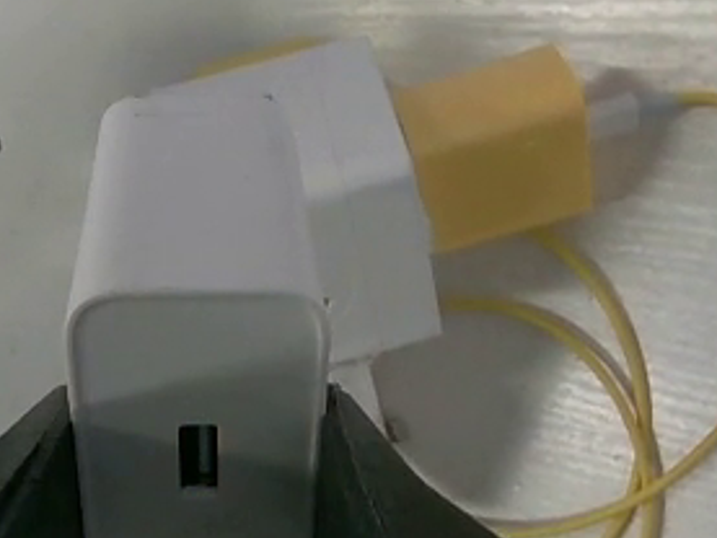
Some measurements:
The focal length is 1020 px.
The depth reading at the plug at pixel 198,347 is 11.9 cm.
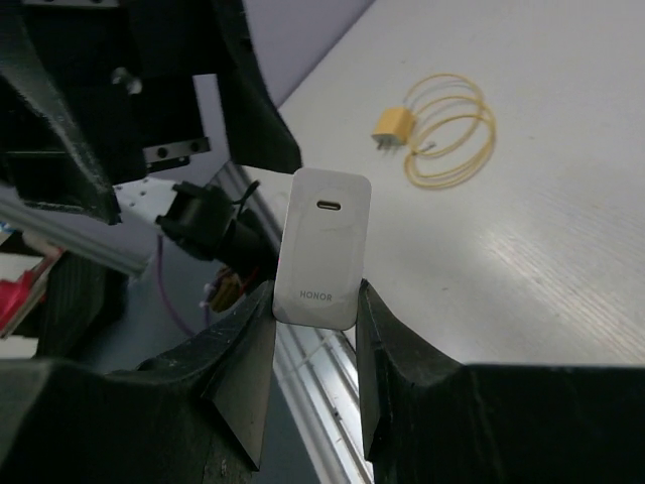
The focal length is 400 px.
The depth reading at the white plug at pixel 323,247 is 13.7 cm.
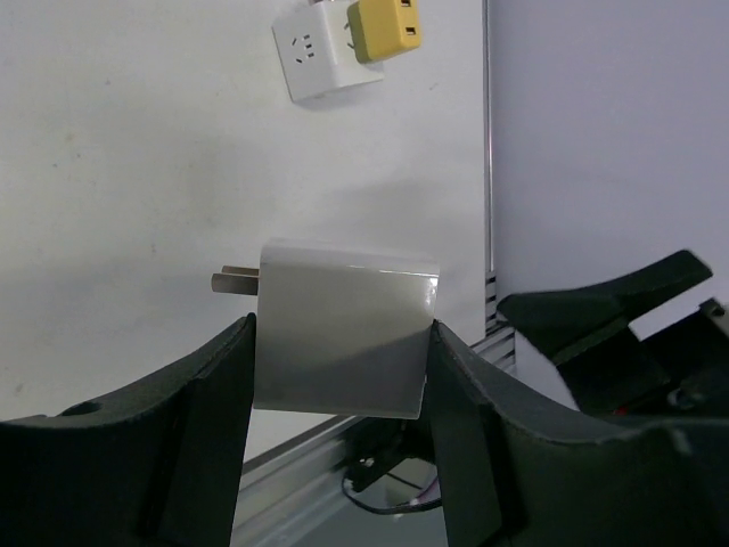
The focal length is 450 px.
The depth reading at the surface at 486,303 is 69.4 cm.
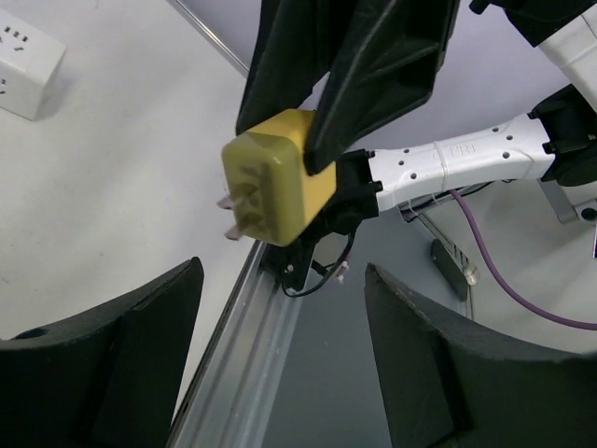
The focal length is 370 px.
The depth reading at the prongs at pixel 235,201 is 13.5 cm.
